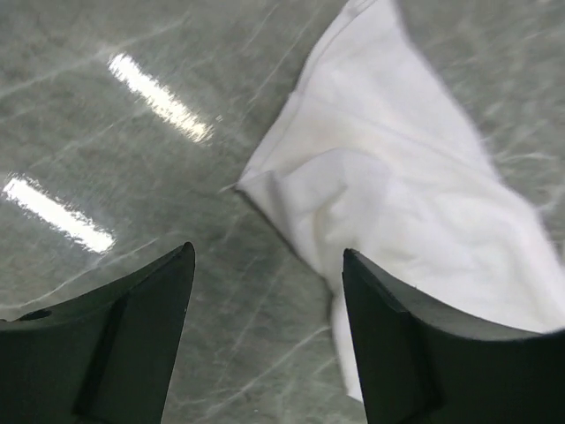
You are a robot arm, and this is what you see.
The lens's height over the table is 9 inches.
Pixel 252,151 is 0 inches above the table.
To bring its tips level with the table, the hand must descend 3 inches.
